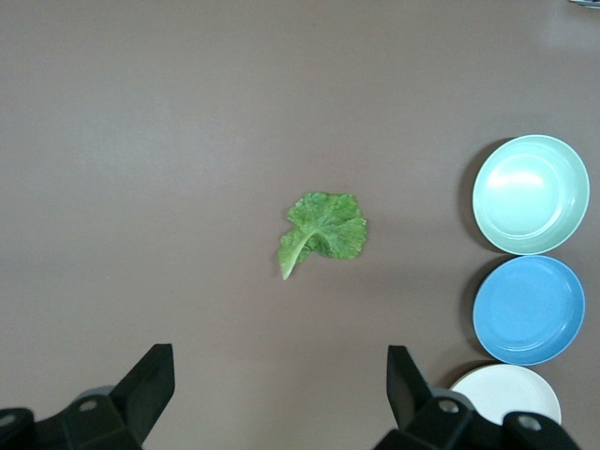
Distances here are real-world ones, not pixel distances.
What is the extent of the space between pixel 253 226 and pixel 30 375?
46.7 cm

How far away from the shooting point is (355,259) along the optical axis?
624mm

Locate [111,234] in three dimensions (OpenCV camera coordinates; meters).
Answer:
(-0.318, 0.010, 0.599)

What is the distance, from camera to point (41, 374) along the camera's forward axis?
0.625 meters

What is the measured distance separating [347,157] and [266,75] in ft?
0.601

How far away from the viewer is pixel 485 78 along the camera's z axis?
59.5 cm

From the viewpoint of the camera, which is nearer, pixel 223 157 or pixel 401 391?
pixel 401 391

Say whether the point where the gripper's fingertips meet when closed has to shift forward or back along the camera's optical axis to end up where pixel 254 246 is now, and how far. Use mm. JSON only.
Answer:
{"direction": "forward", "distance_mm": 449}

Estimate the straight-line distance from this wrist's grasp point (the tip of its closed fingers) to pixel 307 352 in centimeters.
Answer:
50.2

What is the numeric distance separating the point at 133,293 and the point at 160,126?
28.4 centimetres

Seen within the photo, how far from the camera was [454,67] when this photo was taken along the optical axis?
59.0 centimetres

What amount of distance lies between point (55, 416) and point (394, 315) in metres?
0.590

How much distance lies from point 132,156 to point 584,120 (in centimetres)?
75.5

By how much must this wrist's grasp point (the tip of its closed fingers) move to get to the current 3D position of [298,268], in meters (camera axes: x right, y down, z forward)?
(0.003, 0.005, 0.457)

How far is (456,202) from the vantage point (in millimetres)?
619

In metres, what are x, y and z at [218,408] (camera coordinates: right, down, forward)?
(-0.151, 0.322, 0.648)

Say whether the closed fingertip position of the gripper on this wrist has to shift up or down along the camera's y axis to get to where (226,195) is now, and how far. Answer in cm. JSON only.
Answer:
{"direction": "up", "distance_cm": 11.8}

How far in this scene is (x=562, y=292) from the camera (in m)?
0.638

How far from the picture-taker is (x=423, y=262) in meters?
0.630

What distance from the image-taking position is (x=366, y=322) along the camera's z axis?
639 mm

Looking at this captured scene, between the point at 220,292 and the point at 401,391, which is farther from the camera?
the point at 220,292

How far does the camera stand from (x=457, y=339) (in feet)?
2.137

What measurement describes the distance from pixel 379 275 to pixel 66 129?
56.5 centimetres

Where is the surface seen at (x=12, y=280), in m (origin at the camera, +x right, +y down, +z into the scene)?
(-0.485, 0.086, 0.601)

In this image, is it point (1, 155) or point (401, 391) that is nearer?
point (401, 391)
